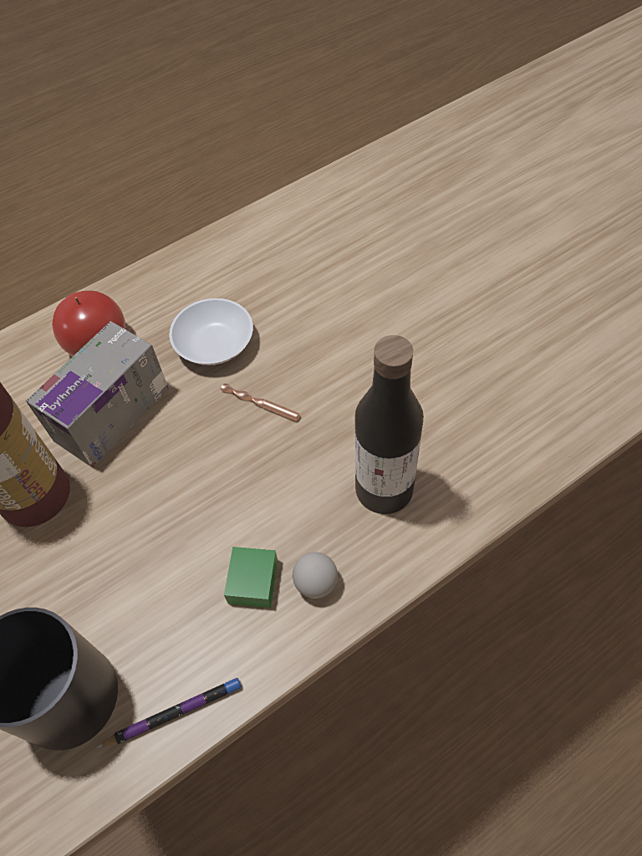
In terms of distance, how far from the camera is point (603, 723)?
1345 millimetres

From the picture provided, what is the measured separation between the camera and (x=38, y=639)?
64.2 centimetres

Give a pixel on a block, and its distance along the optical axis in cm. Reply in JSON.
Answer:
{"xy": [251, 577], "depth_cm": 68.5}

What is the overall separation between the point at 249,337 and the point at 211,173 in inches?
60.65

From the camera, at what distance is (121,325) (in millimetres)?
832

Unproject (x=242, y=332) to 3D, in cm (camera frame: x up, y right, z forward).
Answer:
(11.3, -9.3, 86.1)

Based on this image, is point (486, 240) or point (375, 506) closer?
point (375, 506)

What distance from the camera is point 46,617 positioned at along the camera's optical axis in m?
0.596

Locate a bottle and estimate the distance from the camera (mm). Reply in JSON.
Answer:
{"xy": [388, 430], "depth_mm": 614}

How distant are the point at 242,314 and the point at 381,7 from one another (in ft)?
7.478

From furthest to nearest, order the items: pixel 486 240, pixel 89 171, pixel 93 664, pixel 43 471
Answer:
pixel 89 171
pixel 486 240
pixel 43 471
pixel 93 664

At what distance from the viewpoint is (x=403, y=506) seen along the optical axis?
73.8 cm

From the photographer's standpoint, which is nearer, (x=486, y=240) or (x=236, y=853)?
(x=486, y=240)

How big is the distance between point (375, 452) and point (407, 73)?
2.163 m

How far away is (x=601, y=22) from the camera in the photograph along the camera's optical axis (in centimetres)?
253.2

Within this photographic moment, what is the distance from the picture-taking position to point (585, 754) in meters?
1.319

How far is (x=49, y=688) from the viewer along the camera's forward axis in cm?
65.9

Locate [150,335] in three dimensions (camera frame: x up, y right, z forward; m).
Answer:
(0.111, -0.204, 0.877)

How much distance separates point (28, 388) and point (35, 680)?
338 millimetres
